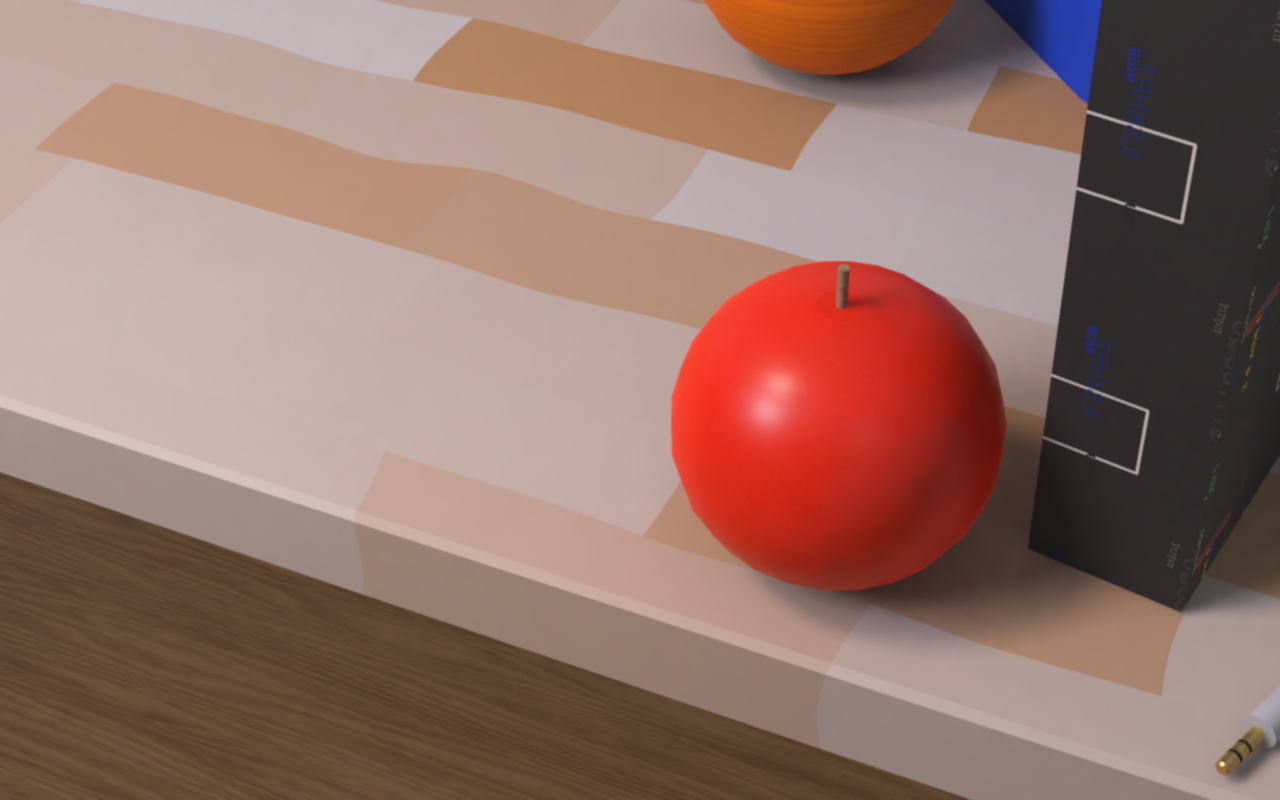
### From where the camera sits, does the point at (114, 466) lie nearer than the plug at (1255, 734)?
No.

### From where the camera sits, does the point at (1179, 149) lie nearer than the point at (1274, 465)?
Yes.

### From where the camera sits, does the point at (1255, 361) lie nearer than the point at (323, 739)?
Yes.

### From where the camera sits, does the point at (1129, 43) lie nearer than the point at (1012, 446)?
Yes.

